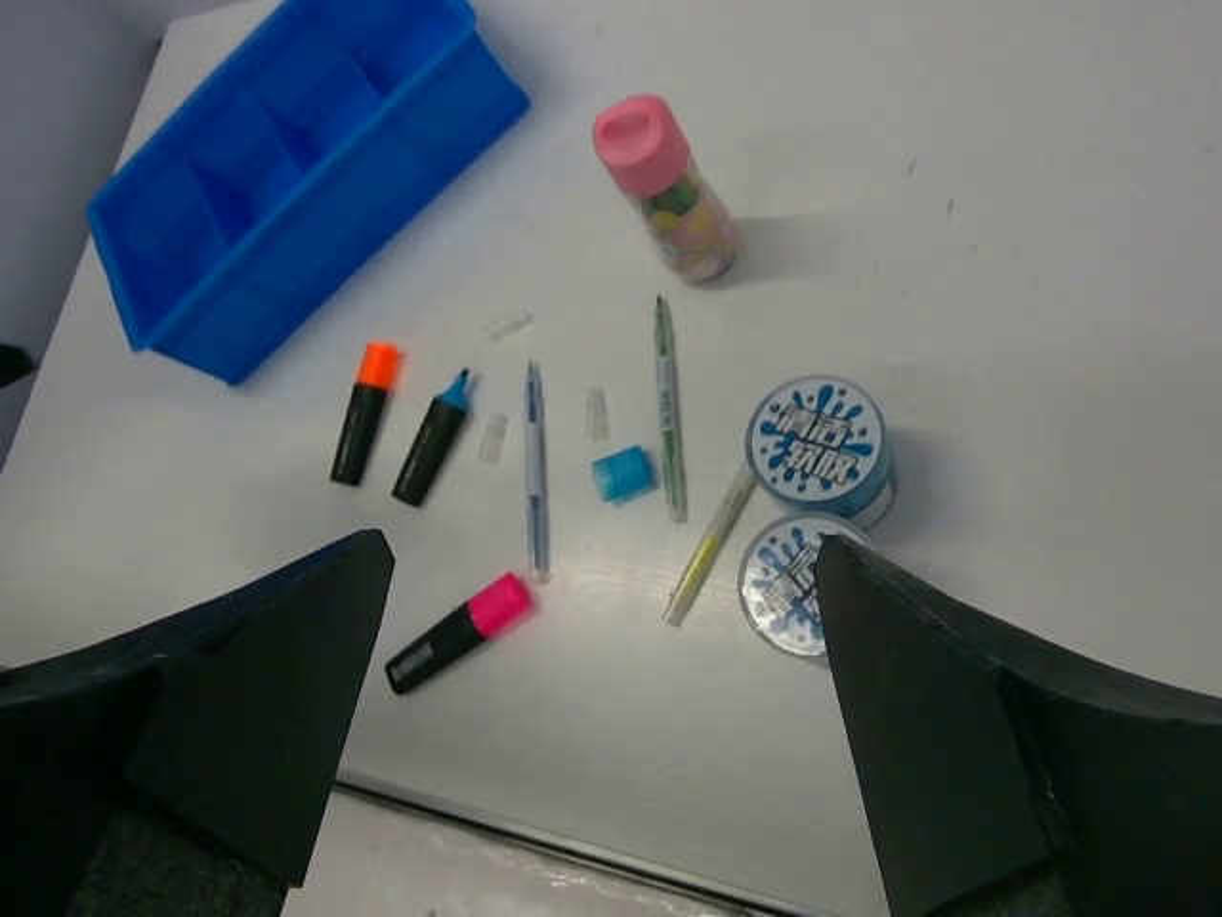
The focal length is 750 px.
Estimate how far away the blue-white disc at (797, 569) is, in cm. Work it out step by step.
Physical size ≈ 5.9 cm
Edges: (768, 641), (820, 515)
Size in the image = sqrt((820 - 768)^2 + (641 - 515)^2) = 136 px
Distance = focal length * physical size / size in the image = 750 * 5.9 / 136 = 32.5 cm
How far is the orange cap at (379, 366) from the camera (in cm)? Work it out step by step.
Physical size ≈ 3.3 cm
Edges: (373, 386), (387, 342)
Size in the image = sqrt((387 - 373)^2 + (386 - 342)^2) = 46 px
Distance = focal length * physical size / size in the image = 750 * 3.3 / 46 = 53.8 cm
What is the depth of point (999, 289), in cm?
39.2
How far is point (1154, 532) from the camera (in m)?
0.335
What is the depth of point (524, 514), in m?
0.469
